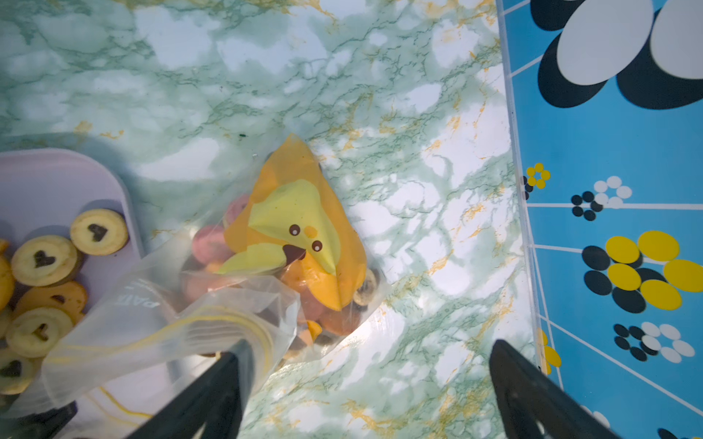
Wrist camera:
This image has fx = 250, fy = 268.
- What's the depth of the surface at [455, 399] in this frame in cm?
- 28.3 cm
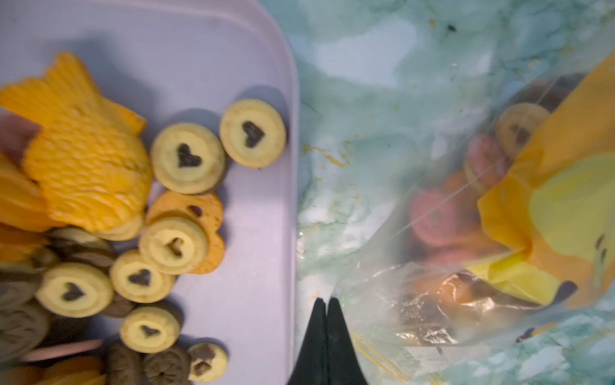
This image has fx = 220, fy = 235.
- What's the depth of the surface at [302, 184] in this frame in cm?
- 12.7 cm
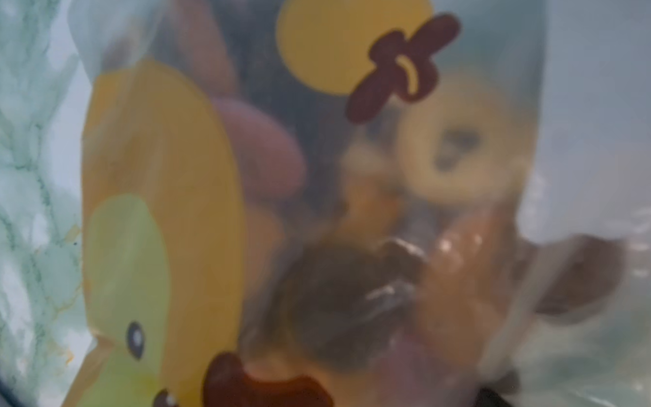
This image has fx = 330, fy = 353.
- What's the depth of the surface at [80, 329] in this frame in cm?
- 14.2 cm
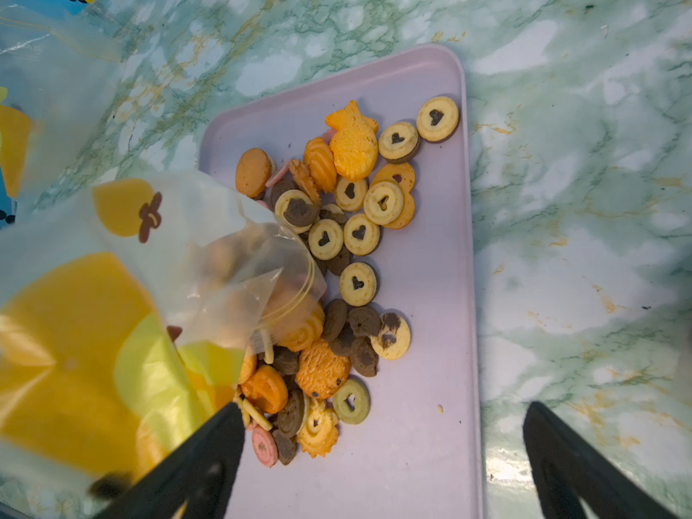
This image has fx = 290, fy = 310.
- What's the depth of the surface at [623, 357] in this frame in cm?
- 14.7 cm
